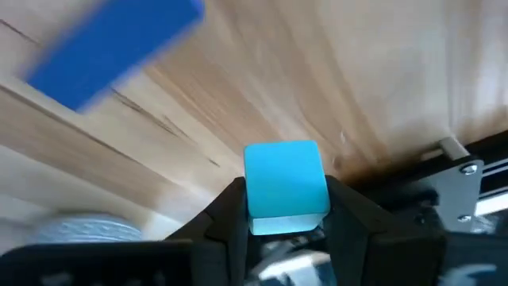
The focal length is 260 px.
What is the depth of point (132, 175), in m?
0.18
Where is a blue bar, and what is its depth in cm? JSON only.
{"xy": [112, 48], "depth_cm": 10.6}
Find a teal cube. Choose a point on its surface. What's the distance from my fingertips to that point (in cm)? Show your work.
Where the fingertips would meet: pixel (284, 187), depth ~ 10.9 cm
Teal cube: pixel (286, 187), depth ~ 9.2 cm
Forward = object depth - fingertip depth = 9.2 - 10.9 = -1.7 cm
Right of the fingertips ~ -0.1 cm
Down from the fingertips ~ -0.3 cm
Straight-line distance = sqrt(forward**2 + right**2 + down**2) = sqrt((-1.7)**2 + (-0.1)**2 + (-0.3)**2) = 1.7 cm
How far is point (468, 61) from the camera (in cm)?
14.5
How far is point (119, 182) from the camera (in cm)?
18.8
